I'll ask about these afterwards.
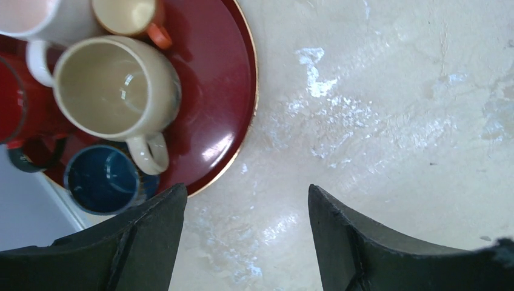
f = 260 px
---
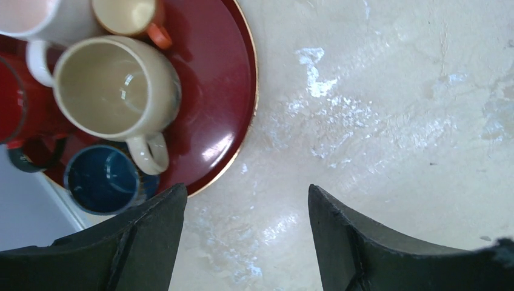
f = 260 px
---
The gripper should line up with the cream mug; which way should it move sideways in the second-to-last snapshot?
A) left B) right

A

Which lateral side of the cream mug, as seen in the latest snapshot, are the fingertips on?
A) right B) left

A

